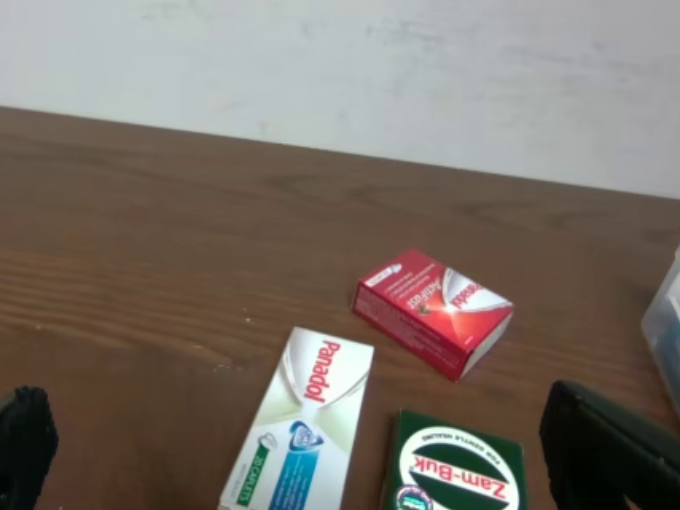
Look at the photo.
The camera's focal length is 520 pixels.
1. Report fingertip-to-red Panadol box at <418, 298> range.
0.267 m
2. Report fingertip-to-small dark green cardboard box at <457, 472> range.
0.191 m
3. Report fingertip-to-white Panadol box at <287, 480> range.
0.157 m
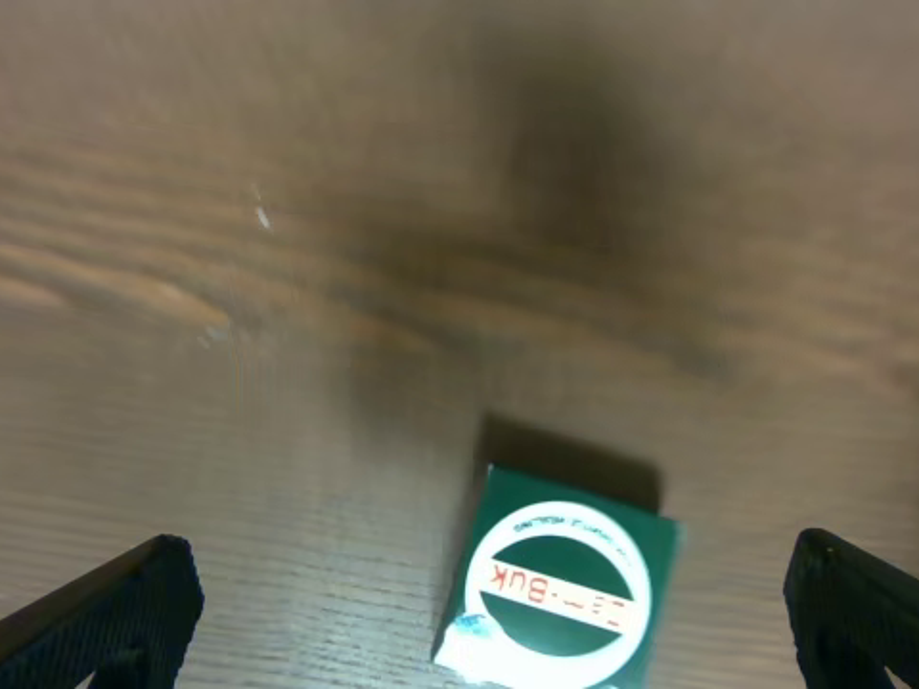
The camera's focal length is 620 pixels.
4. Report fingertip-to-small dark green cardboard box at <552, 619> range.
0.107 m
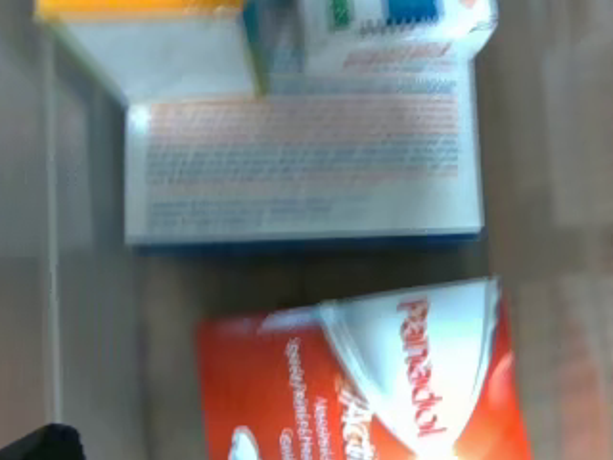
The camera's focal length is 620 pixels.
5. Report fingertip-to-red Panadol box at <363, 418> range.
0.069 m
